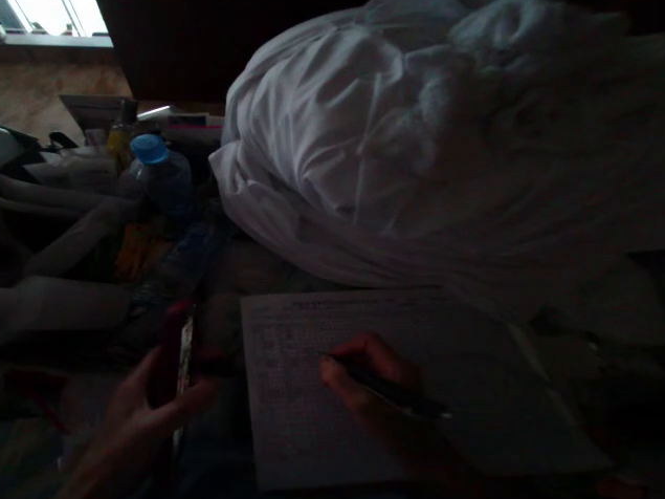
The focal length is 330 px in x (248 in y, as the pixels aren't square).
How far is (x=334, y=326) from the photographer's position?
1.265ft

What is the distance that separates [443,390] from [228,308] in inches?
9.71

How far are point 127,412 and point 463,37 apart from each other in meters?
0.438

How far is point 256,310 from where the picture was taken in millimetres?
371

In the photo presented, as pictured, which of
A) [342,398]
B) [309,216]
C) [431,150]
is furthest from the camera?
[309,216]

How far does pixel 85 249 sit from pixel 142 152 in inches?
7.25

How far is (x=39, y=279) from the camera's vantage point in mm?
264

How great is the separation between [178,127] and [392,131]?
362 mm

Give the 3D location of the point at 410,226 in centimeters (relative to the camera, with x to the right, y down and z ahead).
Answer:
(5.3, -2.3, 26.6)

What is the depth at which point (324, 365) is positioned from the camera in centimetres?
31.0

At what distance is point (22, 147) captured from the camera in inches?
13.36

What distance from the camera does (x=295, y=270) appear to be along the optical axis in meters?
0.450

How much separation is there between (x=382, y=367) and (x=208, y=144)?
1.413ft

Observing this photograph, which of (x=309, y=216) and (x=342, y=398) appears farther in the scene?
(x=309, y=216)

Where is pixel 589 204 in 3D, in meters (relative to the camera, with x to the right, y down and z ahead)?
(0.171, -0.044, 0.292)

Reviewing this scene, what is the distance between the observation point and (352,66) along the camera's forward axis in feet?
0.806

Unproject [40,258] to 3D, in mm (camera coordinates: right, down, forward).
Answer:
(-324, 16, 302)

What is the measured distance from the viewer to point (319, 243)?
0.365 meters

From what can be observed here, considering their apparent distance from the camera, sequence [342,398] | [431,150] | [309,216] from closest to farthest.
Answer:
1. [431,150]
2. [342,398]
3. [309,216]

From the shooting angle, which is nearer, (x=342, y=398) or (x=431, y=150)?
(x=431, y=150)

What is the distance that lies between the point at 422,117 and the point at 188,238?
270 mm

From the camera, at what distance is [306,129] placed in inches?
9.48
